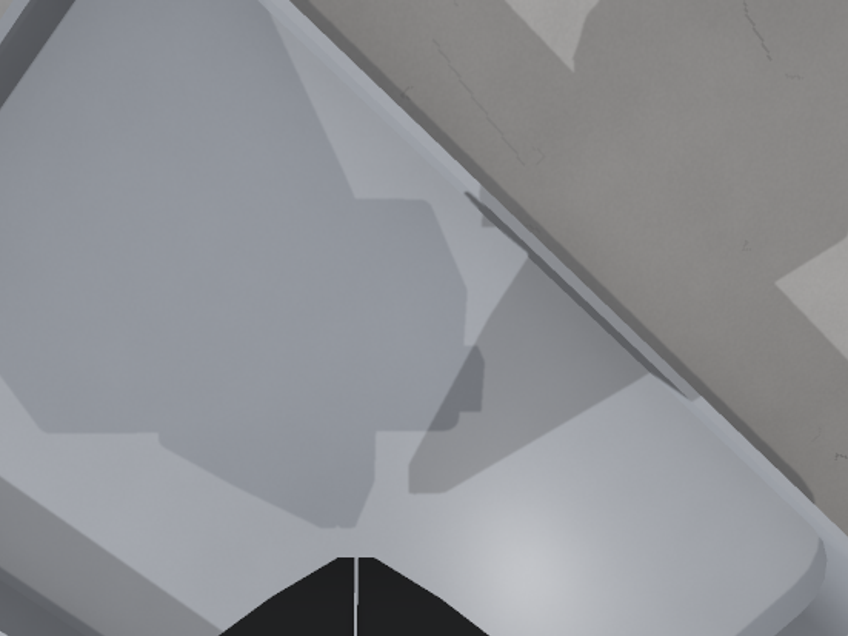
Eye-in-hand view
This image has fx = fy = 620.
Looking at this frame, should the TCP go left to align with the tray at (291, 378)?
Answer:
yep
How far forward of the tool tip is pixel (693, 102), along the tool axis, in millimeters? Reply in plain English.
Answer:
Moving straight along its axis, the tool tip reaches the level of pixel (693, 102) after 13mm.
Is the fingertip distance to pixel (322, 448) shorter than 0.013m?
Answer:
nope
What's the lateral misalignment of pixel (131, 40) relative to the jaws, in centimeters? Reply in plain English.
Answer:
The side-to-side move that centers the gripper on pixel (131, 40) is 4.2cm left.
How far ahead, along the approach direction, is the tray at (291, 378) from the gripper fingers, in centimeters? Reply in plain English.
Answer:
Projected onto the approach axis, the distance from the fingertips to the tray at (291, 378) comes to 1.0cm.
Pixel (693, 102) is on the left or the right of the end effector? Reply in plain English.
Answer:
The side of the gripper that pixel (693, 102) is on is the right.
